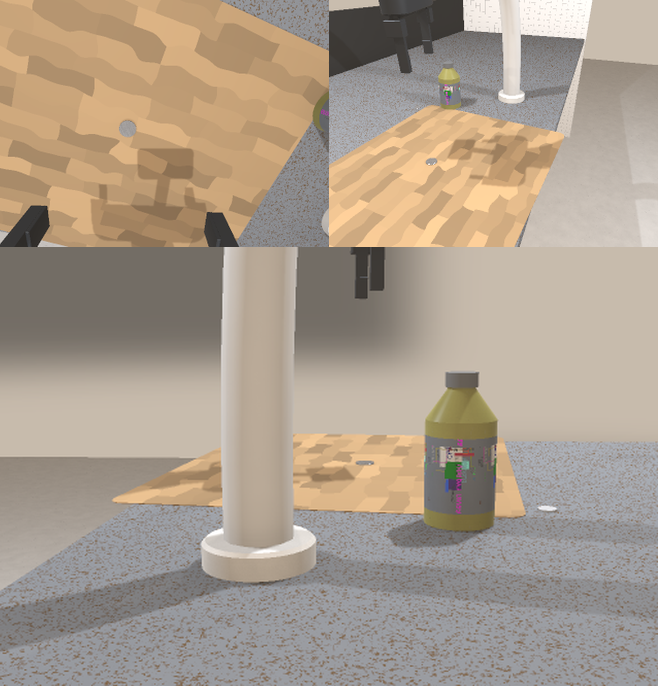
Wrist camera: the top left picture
To point right at the coin at (127, 129), I need to shift 1.7 cm left and 0.3 cm up.
Measured along the approach axis, the fingertips are short of the coin at (127, 129) by 22.0 cm.
